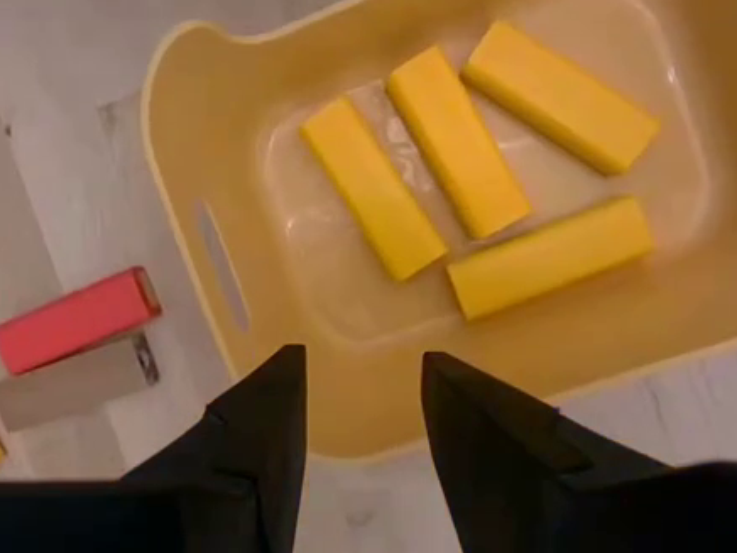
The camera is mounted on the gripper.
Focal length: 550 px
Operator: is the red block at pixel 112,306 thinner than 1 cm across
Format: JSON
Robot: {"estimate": false}
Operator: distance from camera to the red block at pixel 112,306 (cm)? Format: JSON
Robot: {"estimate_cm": 24.2}
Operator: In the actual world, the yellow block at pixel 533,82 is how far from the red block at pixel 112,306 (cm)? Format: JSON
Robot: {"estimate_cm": 19.6}
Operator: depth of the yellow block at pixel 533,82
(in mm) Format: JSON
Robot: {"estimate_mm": 208}
